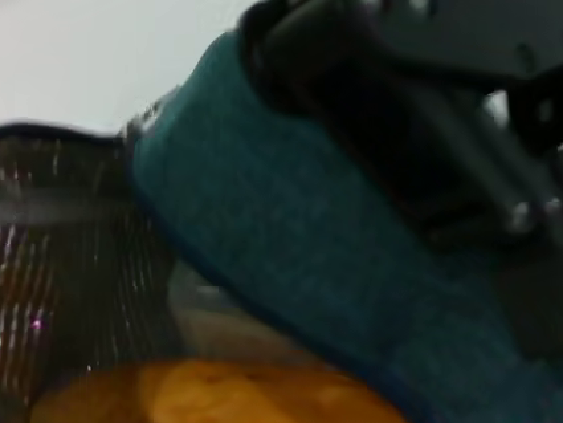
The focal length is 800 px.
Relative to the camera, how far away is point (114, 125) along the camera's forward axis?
16.69 inches

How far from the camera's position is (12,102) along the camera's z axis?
0.43 m

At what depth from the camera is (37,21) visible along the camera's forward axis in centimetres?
45.5

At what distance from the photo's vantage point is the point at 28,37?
45.0cm
